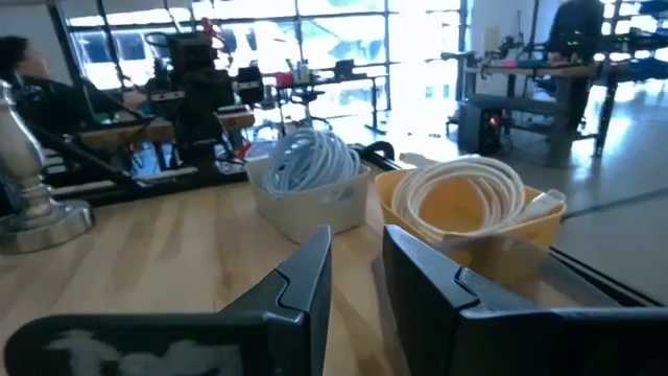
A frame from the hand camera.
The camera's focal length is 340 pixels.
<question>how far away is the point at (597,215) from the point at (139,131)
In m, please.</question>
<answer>2.664 m.</answer>
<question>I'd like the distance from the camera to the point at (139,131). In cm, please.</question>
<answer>153.4 cm.</answer>
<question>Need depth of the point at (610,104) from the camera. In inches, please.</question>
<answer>122.3 in.</answer>
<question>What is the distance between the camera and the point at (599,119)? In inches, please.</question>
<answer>124.7 in.</answer>
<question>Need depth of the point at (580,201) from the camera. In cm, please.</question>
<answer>234.1 cm.</answer>
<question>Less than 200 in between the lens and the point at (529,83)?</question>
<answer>Yes.</answer>
